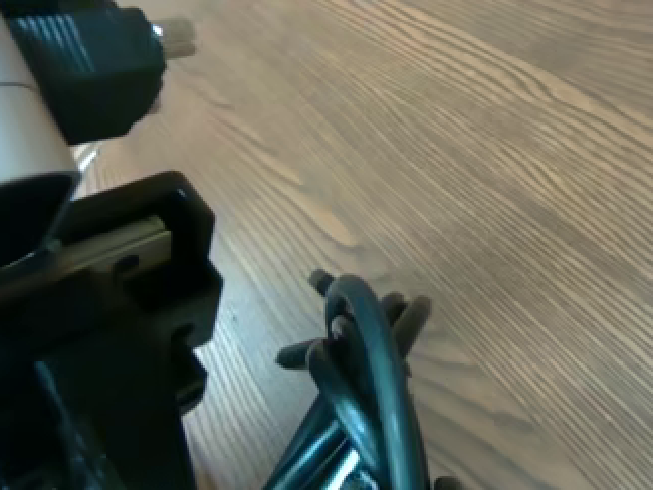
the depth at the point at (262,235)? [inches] Approximately 21 inches.
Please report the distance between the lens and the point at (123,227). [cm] I'd estimate 13 centimetres.
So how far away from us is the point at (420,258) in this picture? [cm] Depth: 40 centimetres.
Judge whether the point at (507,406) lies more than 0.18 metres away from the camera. yes
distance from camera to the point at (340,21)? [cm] Roughly 58 centimetres.
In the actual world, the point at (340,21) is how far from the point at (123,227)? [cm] About 49 centimetres.
